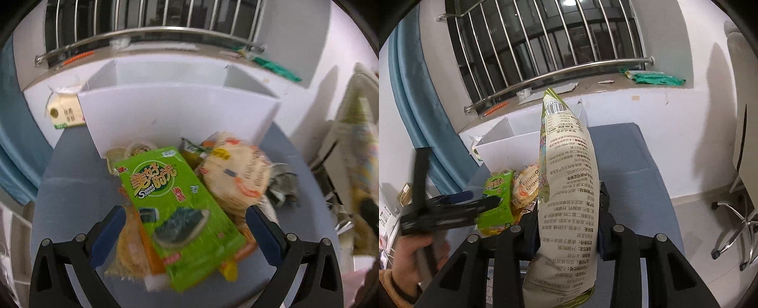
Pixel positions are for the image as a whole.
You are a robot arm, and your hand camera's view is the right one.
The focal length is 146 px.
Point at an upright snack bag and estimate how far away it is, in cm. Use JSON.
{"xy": [566, 189], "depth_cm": 8.1}
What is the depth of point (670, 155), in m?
0.551
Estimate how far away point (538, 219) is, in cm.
8.1
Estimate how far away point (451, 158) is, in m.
0.595
